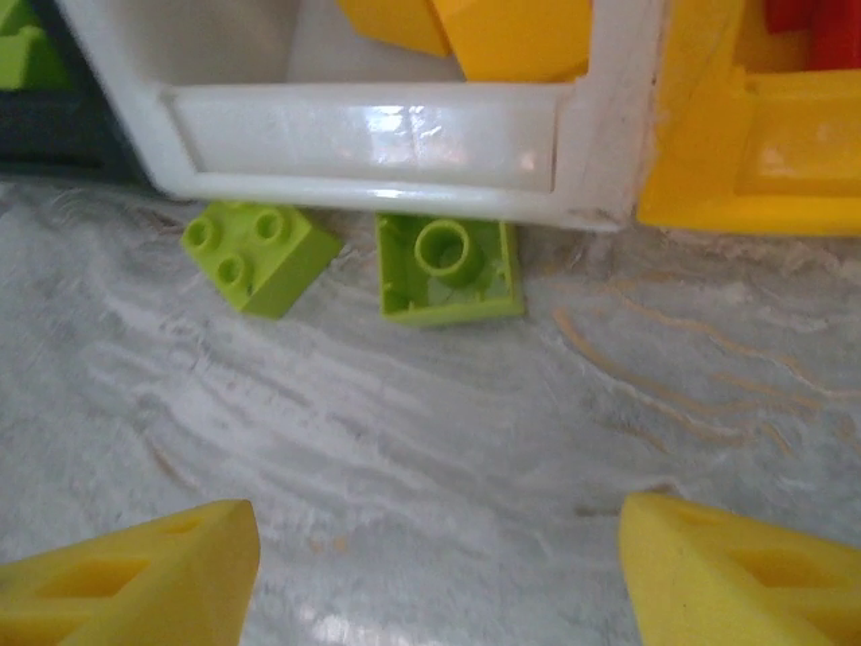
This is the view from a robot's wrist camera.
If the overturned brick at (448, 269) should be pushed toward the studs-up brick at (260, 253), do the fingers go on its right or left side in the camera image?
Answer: right
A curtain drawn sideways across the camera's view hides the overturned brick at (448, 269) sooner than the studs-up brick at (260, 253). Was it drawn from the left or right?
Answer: right
